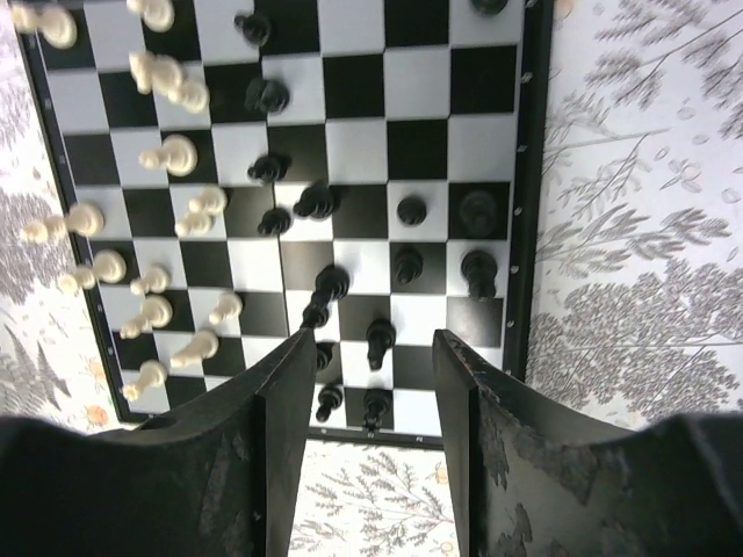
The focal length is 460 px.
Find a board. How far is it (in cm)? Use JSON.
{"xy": [419, 95], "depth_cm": 22.4}
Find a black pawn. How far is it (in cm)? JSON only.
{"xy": [478, 263], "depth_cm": 23.8}
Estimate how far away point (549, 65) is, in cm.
21.1
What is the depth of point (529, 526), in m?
0.063
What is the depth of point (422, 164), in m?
0.235
